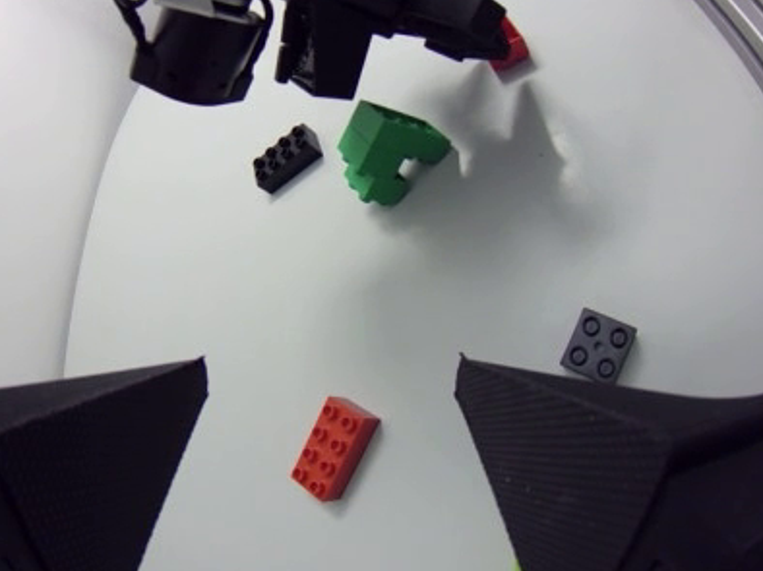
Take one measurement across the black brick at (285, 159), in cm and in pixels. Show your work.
Physical size ~ 6.7 cm
Endpoints: (256, 181), (316, 136)
Apparent size = sqrt((316 - 256)**2 + (181 - 136)**2) = 75 px
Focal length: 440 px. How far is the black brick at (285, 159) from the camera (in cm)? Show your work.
Distance = focal length * physical size / apparent size = 440 * 6.7 / 75 = 39.3 cm
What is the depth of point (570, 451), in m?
0.061
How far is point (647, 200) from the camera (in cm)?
20.0
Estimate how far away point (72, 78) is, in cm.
75.5
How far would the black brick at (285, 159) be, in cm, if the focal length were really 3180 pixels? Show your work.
Distance = focal length * physical size / apparent size = 3180 * 6.7 / 75 = 284.1 cm
